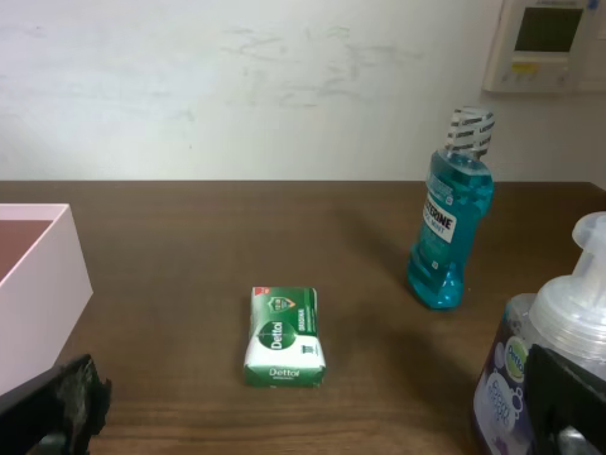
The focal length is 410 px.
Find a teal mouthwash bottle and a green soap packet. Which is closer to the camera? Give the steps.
Teal mouthwash bottle: pixel (460, 181), depth ≈ 32.8 cm
Green soap packet: pixel (283, 353), depth ≈ 28.9 cm
Depths: 28.9 < 32.8
Closer to the camera: green soap packet
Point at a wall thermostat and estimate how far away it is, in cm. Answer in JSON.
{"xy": [544, 25], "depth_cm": 54.6}
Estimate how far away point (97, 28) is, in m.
0.51
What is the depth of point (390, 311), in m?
0.38
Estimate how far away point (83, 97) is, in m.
0.55
